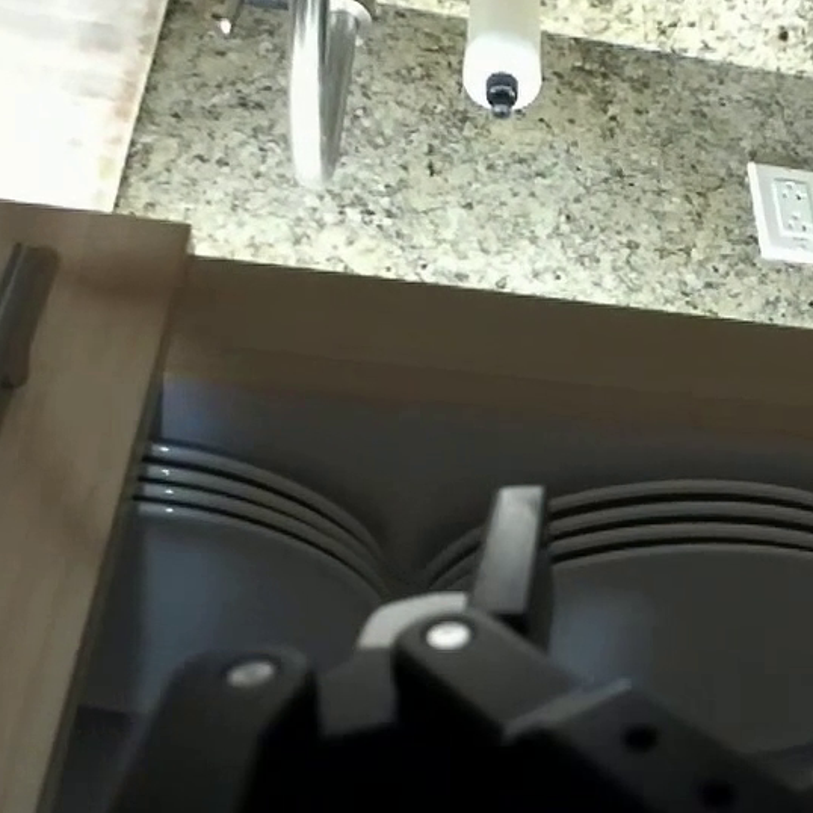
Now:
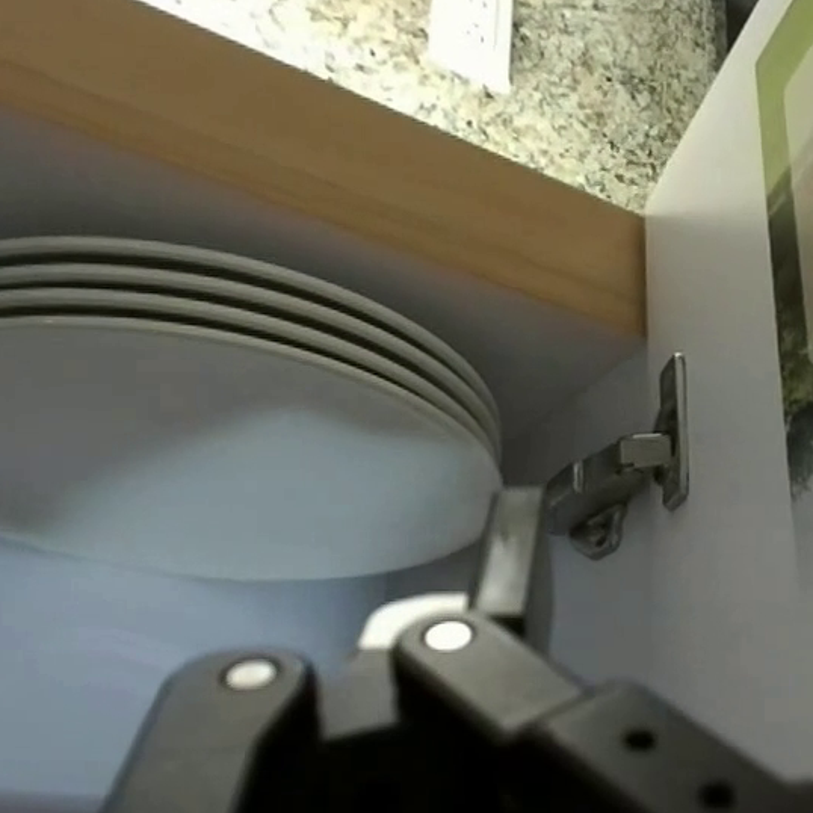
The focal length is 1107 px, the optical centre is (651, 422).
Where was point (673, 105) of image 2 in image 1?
out of view
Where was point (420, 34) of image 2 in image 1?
[751, 240]
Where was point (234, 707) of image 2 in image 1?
on the gripper
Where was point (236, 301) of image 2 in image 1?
[695, 517]
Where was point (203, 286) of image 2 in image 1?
[668, 511]
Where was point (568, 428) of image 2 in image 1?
out of view
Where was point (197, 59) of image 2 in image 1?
[623, 333]
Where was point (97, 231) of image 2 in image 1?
[578, 487]
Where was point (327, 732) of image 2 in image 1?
on the gripper
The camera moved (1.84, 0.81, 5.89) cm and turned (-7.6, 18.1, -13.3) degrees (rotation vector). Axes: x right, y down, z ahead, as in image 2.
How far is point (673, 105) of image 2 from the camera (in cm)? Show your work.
Same point in image 1: out of view, so can't triangulate
Depth by eye ≈ 102.9 cm
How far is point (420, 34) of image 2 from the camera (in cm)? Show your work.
Same point in image 1: (751, 240)
Lens distortion: small
With the camera's turn undone = (751, 240) rotated by (7.6, -18.1, 13.3) degrees = (457, 69)
Shift in x = 457 − 420 = 37 px
Pixels from centre = 457 − 651 = -194 px
Depth = (focal length × move right − pixels from centre × move ahead) / shift = (1107 × 1.84 − (-194) × 5.89) / 37 = (2036.88 − (-1142.66)) / 37 = 3179.54 / 37 = 85.9 cm
